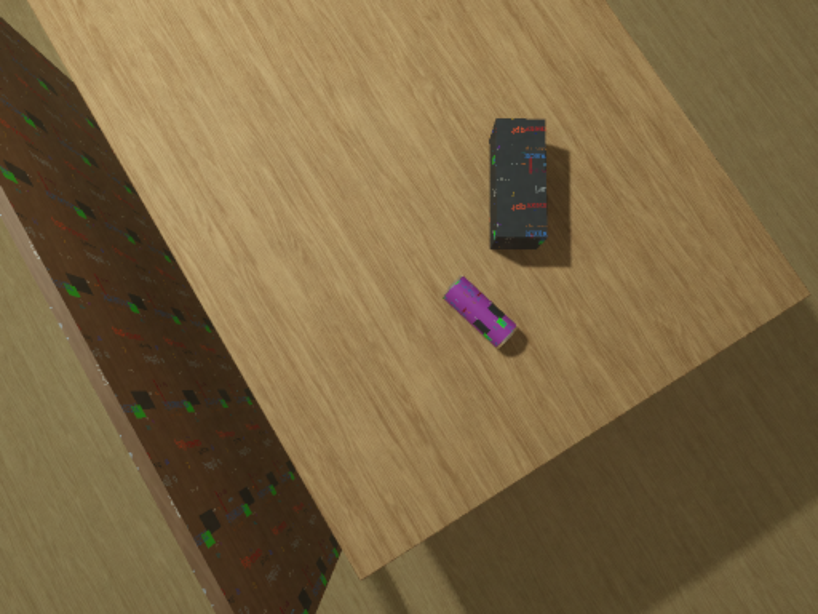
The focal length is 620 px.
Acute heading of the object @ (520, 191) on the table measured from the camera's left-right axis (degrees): 89
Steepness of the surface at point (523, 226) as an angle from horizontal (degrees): 0
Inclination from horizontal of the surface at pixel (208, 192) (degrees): 0
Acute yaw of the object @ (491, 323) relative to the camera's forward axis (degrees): 45
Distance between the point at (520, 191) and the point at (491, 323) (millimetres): 227
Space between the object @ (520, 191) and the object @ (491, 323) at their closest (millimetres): 74
